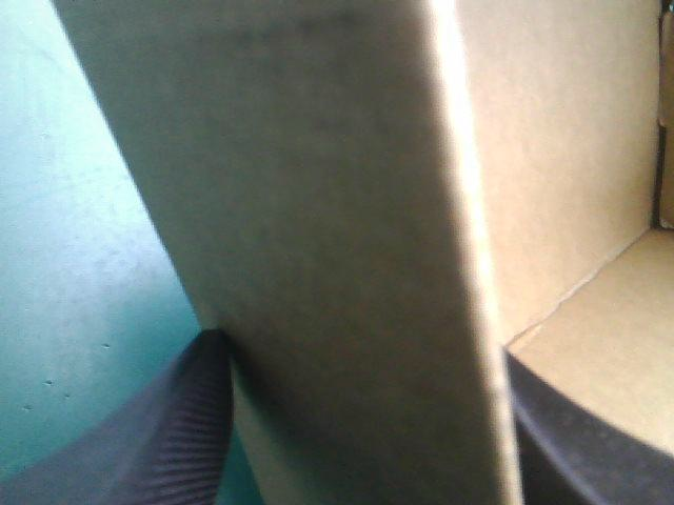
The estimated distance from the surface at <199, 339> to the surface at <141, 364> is 18.9 centimeters.
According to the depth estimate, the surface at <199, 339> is 11.0 centimeters from the camera.
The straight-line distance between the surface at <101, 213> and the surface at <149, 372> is 9.3 centimeters.
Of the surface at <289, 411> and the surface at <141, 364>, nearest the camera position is the surface at <289, 411>.
